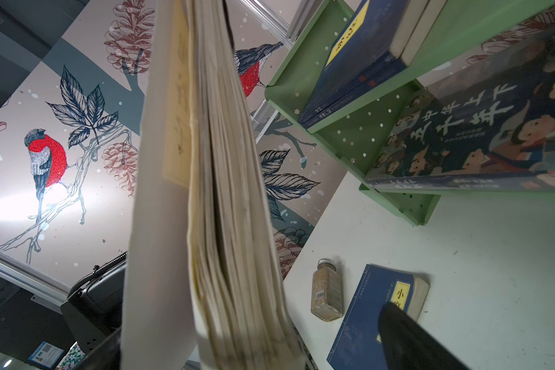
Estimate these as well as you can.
Operator: Is the width of the jar greater than 10 centimeters?
A) Yes B) No
Robot: B)
Operator: I need the cartoon-cover book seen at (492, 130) at the jar. Do I move it left or right in the picture?
A) left B) right
Robot: A)
Operator: If the robot picked up the jar and carried it over to the cartoon-cover book, would it move up or down in the image?
A) up B) down
Robot: A)
Operator: Using the jar as the baseline, is the cartoon-cover book farther from the camera or closer to it?
A) farther B) closer
Robot: B)
